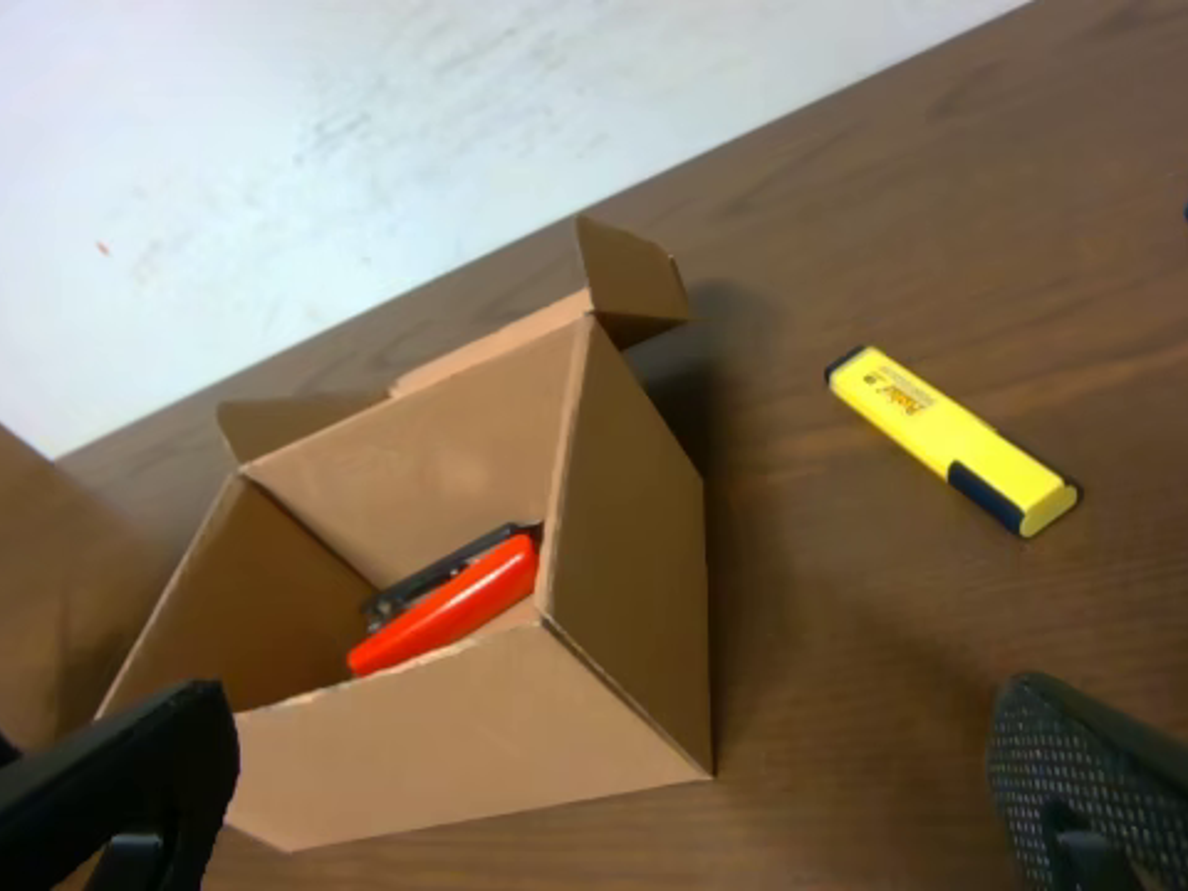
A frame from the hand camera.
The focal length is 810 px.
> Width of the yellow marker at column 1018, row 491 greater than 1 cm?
Yes.
